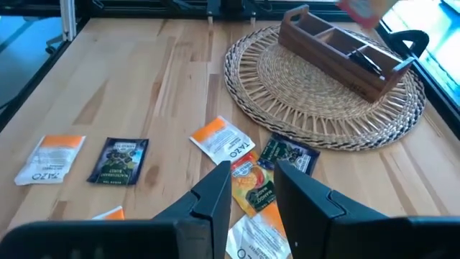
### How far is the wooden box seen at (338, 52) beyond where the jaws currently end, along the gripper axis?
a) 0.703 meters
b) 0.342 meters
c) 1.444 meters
b

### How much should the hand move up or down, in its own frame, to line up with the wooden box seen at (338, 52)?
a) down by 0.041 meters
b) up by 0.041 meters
b

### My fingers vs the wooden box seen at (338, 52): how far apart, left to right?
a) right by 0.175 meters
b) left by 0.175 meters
a

